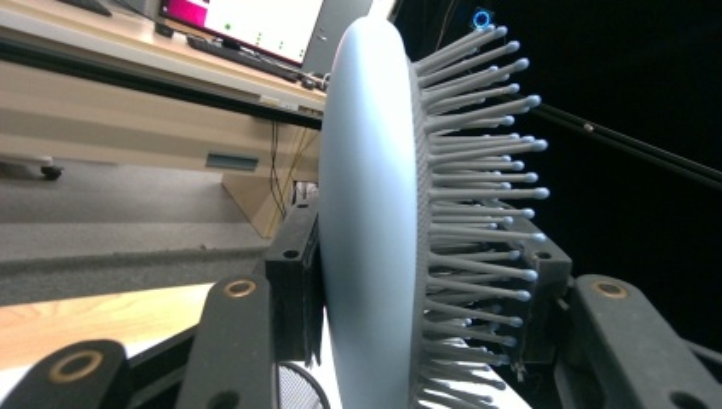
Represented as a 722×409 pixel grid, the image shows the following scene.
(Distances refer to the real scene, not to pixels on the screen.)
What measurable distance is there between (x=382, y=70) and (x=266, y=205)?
176.8 centimetres

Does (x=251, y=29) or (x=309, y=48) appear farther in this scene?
(x=309, y=48)

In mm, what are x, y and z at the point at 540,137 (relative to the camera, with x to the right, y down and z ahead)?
(572, -215, 1176)

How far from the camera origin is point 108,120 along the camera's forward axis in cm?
116.8

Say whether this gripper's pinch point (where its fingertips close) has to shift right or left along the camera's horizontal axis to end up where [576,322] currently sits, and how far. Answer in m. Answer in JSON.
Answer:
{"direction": "right", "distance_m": 0.033}

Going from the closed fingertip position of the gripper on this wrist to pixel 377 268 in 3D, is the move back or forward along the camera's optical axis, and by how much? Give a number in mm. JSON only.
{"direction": "back", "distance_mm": 41}

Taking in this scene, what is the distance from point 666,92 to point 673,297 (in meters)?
0.52

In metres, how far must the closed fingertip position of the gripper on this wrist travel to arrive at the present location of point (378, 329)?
0.04

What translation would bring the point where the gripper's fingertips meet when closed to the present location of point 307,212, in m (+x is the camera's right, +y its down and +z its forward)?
(-0.027, -0.005, 0.002)

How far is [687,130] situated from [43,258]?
74.10 inches

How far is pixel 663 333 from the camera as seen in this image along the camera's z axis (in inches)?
2.40

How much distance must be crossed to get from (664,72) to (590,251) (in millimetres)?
503

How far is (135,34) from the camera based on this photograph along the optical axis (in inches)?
45.02

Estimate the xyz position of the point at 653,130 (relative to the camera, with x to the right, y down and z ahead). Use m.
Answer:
(0.756, -0.192, 0.950)

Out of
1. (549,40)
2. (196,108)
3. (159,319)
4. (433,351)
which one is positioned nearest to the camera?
(433,351)

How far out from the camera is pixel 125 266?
1.29m

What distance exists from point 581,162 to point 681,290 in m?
0.41

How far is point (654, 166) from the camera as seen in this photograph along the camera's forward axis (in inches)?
37.10

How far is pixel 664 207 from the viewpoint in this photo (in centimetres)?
92.5

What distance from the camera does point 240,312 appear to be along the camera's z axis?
0.219 feet

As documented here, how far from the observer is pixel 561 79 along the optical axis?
1.13 meters

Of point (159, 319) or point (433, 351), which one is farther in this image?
point (159, 319)

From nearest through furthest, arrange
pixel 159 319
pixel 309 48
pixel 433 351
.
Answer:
1. pixel 433 351
2. pixel 159 319
3. pixel 309 48

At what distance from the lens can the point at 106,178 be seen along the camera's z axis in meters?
1.71

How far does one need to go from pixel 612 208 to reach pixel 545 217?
0.18 meters

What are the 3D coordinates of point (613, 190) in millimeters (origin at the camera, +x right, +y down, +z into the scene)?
(696, -40, 1014)

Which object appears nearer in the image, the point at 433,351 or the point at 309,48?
the point at 433,351
